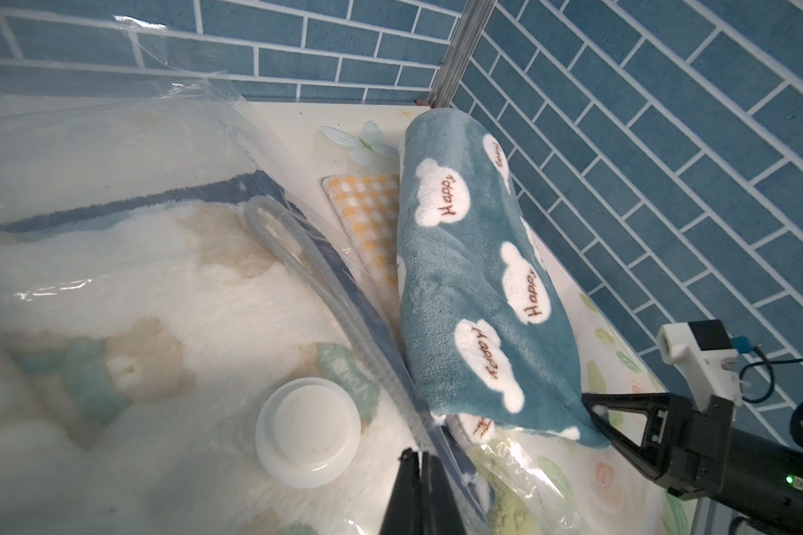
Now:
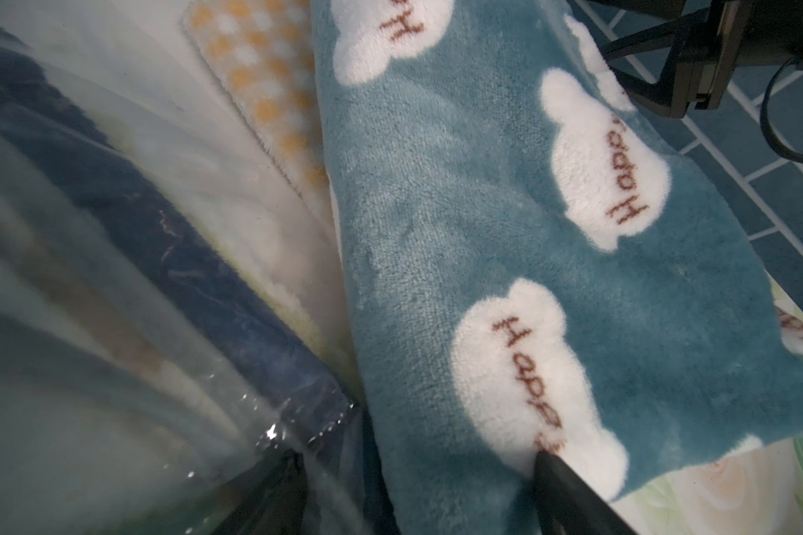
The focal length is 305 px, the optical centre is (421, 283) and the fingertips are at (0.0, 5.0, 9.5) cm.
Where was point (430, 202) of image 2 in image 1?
[449, 278]
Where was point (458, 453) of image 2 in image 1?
[455, 365]
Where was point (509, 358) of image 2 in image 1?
[477, 341]
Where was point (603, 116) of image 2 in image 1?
[526, 268]
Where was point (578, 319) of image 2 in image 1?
[505, 345]
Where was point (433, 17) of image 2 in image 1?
[460, 210]
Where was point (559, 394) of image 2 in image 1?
[498, 360]
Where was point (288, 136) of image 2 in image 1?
[368, 241]
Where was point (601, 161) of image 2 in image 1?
[523, 286]
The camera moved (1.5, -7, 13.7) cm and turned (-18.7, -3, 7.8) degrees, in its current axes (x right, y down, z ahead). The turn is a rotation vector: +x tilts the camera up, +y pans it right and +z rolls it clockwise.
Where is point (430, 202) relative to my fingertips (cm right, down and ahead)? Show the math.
Same point in image 1: (449, 278)
Lens distortion: small, but non-square pixels can throw off triangulation
Depth by eye ~ 10.7 cm
Right of the camera = (x - centre x) * depth / focal length = (430 - 421) * 10.7 / 305 = 0.3 cm
Down from the camera = (y - centre y) * depth / focal length = (202 - 283) * 10.7 / 305 = -2.8 cm
From the fingertips = (right, down, depth) - fingertips = (0.3, -2.8, 10.7) - (0.0, 5.0, 9.5) = (0.3, -7.8, 1.2) cm
Between the fingers? no
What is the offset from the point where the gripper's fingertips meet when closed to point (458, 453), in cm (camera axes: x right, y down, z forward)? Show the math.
Same point in image 1: (455, 365)
Lens distortion: small
Without the rotation = (455, 365) rotated by (18.7, 3, -7.8) degrees = (474, 258)
Parallax in y = 258 - 453 = -195 px
Pixels from centre = 258 - 283 = -25 px
Depth = (focal length * move down - pixels from centre * move ahead) / parallax = (305 * (-7) - (-25) * 13.7) / (-195) = (-2135 - (-342.5)) / (-195) = -1792.5 / (-195) = 9.2 cm
Right of the camera ~ 1.1 cm
Down from the camera ~ 4.8 cm
From the fingertips = (right, down, depth) - fingertips = (1.1, 4.8, 9.2) - (0.0, 5.0, 9.5) = (1.1, -0.2, -0.3) cm
Between the fingers? yes
